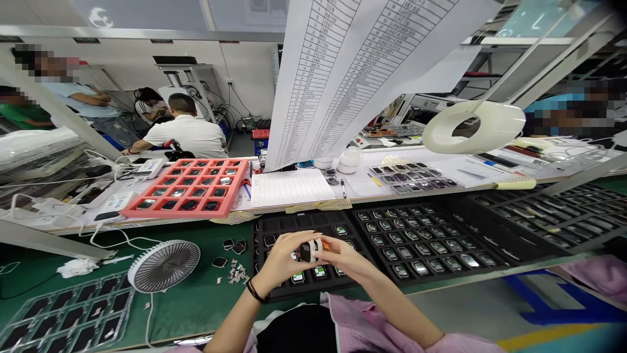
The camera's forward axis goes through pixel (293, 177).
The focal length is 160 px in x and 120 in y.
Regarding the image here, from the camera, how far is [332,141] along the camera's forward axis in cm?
32.8

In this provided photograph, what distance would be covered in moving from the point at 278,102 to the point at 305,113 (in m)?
0.060

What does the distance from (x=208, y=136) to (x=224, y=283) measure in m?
1.220

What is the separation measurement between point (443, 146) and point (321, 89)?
29.7cm

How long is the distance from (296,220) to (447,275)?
1.904 feet

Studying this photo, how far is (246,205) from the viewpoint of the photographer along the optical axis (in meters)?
0.530

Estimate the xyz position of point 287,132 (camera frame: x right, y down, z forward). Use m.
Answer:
(-0.009, -0.089, 0.230)

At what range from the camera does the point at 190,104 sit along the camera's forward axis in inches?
43.95

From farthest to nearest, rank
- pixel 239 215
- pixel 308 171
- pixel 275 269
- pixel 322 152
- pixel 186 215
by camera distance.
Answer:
pixel 308 171
pixel 239 215
pixel 186 215
pixel 322 152
pixel 275 269

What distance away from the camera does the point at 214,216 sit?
476 millimetres

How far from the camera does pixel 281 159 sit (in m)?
0.276

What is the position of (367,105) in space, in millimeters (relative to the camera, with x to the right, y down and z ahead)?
(123, -160, 259)

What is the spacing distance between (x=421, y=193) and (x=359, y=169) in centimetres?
25.6

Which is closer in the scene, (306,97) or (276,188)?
(306,97)

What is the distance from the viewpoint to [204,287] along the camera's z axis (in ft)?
1.737

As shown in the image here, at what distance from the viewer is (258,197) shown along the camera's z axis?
562 millimetres

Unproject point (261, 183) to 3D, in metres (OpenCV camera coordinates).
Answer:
(-0.129, 0.030, 0.626)

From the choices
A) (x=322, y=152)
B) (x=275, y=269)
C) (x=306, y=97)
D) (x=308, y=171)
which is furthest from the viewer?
(x=308, y=171)

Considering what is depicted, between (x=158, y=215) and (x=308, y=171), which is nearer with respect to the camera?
(x=158, y=215)

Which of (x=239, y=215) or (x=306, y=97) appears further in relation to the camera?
(x=239, y=215)

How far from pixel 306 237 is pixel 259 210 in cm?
27.1

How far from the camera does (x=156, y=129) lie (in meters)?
1.090

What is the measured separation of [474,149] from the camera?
0.927ft
